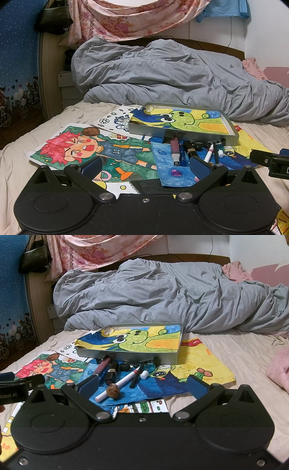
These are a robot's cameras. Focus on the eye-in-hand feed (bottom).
Q: What depth would a depth sensor at the camera report for the metal tray at <126, 356>?
A) 37.2 cm
B) 17.4 cm
A: A)
Q: Can you tell me which is farther away, the point at <231, 313> or the pens at <124, 380>?
A) the point at <231, 313>
B) the pens at <124, 380>
A: A)
Q: From the camera's point of view, how much farther is the point at <196, 261> than the point at <236, 328>?
A) 30.8 cm
B) 59.6 cm
C) 16.0 cm
A: B)
Q: Is the camera more than 97 cm away from the point at <208, 341>?
A) Yes
B) No
A: B)
Q: For this image, determine the depth of the point at <223, 256>.
A) 103.5 cm
B) 61.1 cm
A: A)
Q: Distance of the pens at <124, 380> relative to the point at <231, 313>?
A) 21.1 cm
B) 46.0 cm
A: B)
Q: I'm wondering how far the metal tray at <126, 356> is from the point at <208, 341>.
A) 29.0 cm
B) 54.8 cm
C) 15.4 cm
A: A)
Q: How far is the point at <123, 451> to the point at <196, 261>?
A) 149.6 cm
B) 327.2 cm
A: A)
